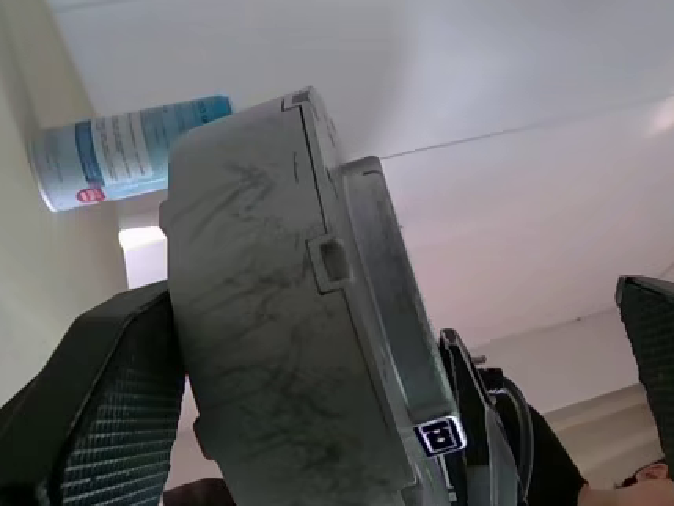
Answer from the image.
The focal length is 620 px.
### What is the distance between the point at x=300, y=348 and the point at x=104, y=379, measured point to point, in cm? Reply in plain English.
The direct distance between the point at x=300, y=348 and the point at x=104, y=379 works out to 2.8 cm.

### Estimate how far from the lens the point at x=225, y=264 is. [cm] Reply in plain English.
The depth of the point at x=225, y=264 is 9.1 cm.

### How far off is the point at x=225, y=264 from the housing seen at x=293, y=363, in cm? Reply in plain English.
distance from the housing seen at x=293, y=363 to the point at x=225, y=264 is roughly 1.8 cm

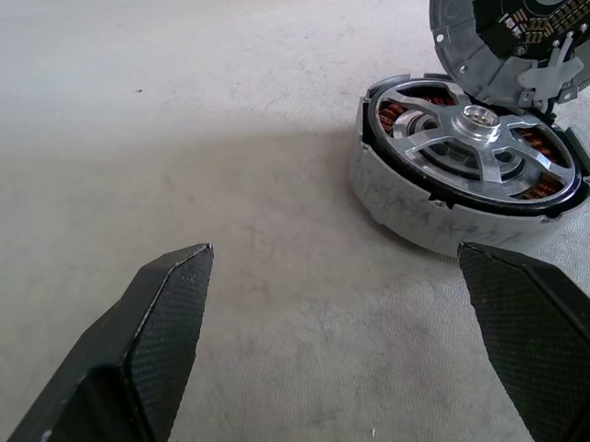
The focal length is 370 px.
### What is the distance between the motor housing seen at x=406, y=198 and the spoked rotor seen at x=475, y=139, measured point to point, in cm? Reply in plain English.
The direct distance between the motor housing seen at x=406, y=198 and the spoked rotor seen at x=475, y=139 works out to 3.3 cm.

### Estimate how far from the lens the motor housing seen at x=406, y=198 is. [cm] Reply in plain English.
The depth of the motor housing seen at x=406, y=198 is 11.5 cm.

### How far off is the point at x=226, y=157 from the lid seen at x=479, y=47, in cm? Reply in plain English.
distance from the lid seen at x=479, y=47 to the point at x=226, y=157 is roughly 10.0 cm

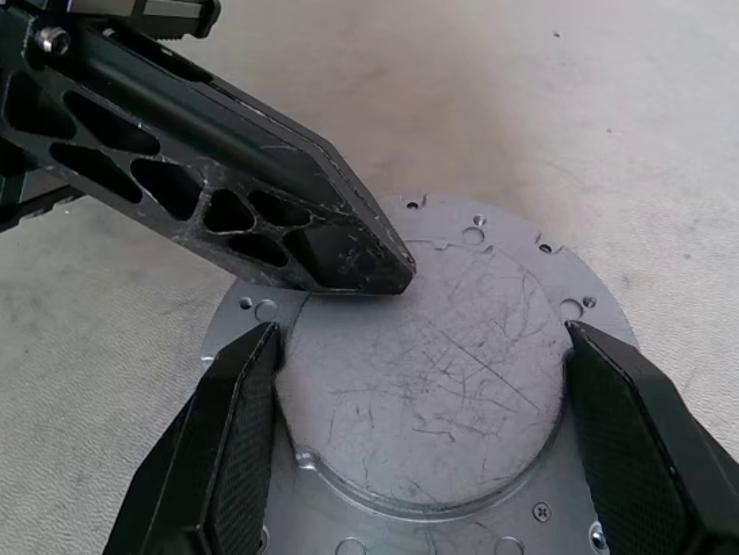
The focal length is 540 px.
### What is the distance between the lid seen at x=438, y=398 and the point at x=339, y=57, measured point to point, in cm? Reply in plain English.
The direct distance between the lid seen at x=438, y=398 and the point at x=339, y=57 works out to 16.7 cm.

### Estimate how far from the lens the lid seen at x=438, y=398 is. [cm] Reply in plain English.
The depth of the lid seen at x=438, y=398 is 9.4 cm.

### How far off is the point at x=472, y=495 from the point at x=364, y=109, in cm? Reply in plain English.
distance from the point at x=364, y=109 to the point at x=472, y=495 is roughly 15.1 cm

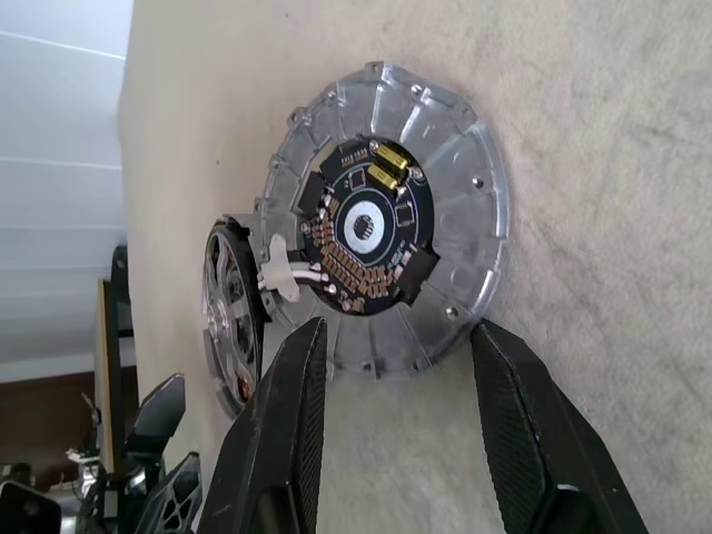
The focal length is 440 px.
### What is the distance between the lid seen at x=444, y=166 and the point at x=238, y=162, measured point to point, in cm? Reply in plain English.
The direct distance between the lid seen at x=444, y=166 and the point at x=238, y=162 works out to 17.3 cm.

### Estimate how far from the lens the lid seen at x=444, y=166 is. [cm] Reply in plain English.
The depth of the lid seen at x=444, y=166 is 11.1 cm.

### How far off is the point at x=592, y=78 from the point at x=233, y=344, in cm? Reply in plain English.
distance from the point at x=233, y=344 to the point at x=592, y=78 is roughly 15.7 cm

